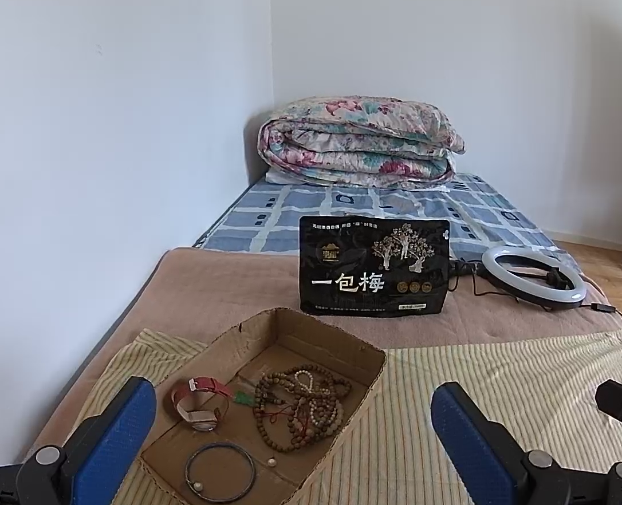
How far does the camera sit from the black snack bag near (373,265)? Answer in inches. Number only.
20.9

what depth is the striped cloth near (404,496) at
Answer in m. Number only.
0.268

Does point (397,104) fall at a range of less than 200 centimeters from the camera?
Yes.

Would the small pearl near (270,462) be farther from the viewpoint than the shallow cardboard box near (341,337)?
No.

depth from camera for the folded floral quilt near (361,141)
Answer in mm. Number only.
1199

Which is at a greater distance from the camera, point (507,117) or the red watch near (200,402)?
point (507,117)

